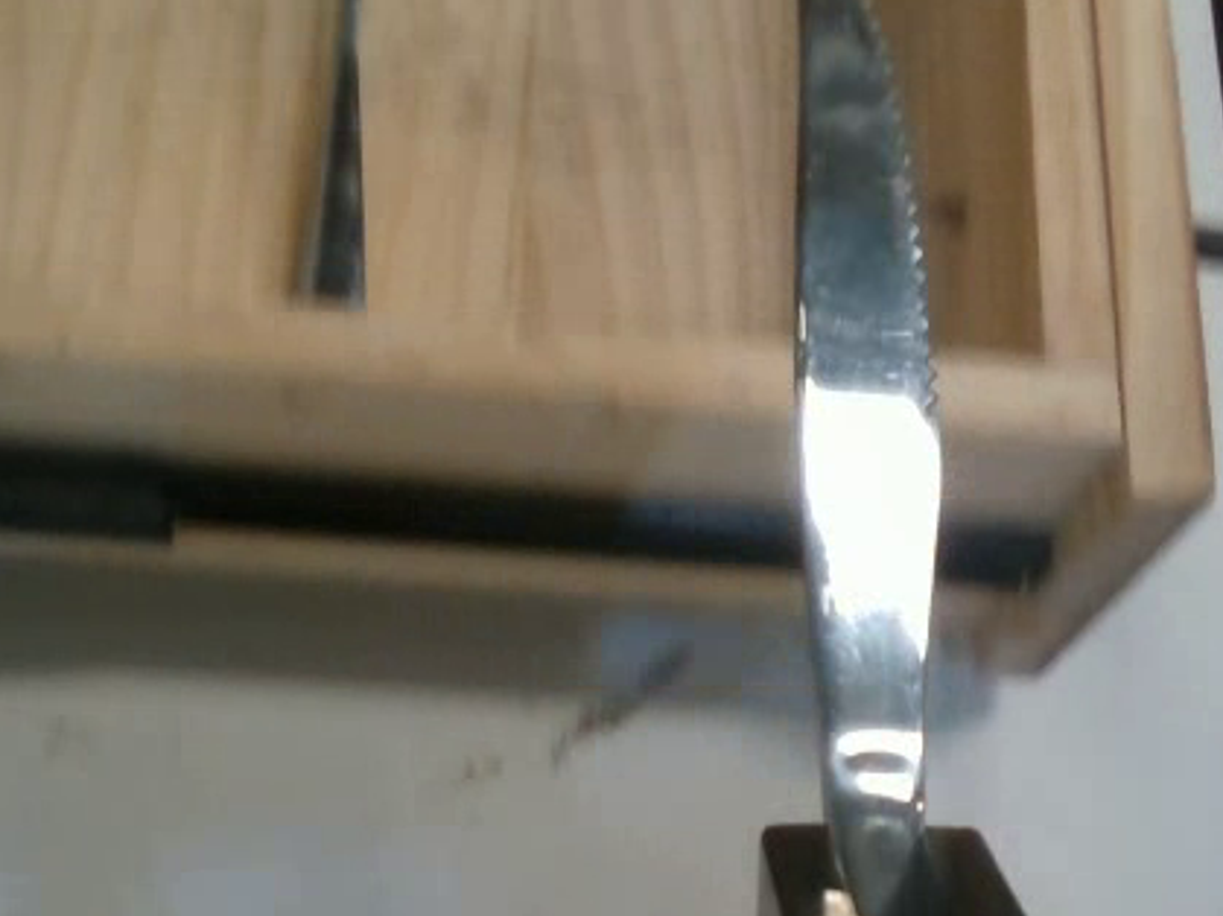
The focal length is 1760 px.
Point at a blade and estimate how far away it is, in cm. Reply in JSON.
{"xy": [862, 369], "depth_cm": 18.0}
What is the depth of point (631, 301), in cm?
45.1
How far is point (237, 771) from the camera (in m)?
0.41
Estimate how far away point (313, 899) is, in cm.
40.1
